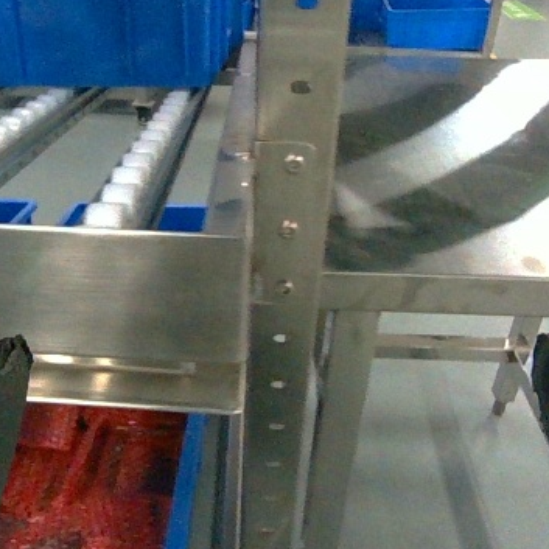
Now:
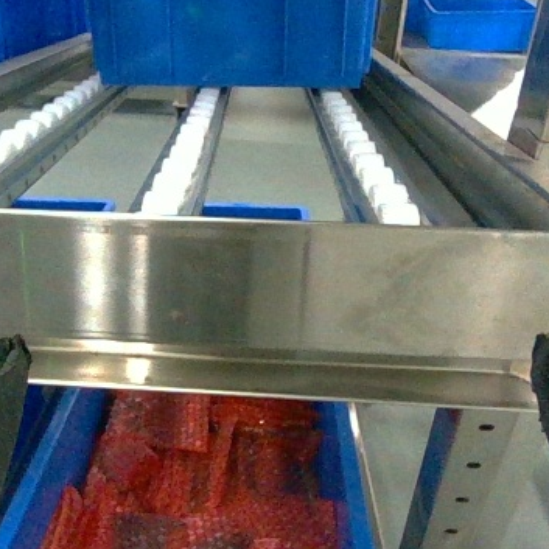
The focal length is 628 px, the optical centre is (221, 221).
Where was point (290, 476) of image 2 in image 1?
[151, 475]
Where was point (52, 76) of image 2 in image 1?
out of view
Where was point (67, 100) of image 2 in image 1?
out of view
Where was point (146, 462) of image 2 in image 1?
hidden
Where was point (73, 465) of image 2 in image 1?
out of view
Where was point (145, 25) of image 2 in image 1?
out of view
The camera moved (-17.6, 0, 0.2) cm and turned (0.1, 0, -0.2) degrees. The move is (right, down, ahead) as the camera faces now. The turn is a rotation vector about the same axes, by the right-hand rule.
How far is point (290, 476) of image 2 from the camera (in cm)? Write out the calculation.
Match in image 1: (151, 475)
Lens distortion: small
Without the rotation = (151, 475) rotated by (-0.1, 0, 0.2) degrees = (150, 476)
Disparity in x = 150 - 290 = -140 px
Pixels from centre = 150 - 221 = -71 px
Depth = (focal length · move right - pixels from centre · move ahead) / disparity = (628 · (-17.6) - (-71) · 0.2) / (-140) = (-11052.8 - (-14.2)) / (-140) = -11038.6 / (-140) = 78.8 cm
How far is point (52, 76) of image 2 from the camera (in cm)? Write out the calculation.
Match in image 1: out of view, so can't triangulate
Depth ≈ 82.2 cm
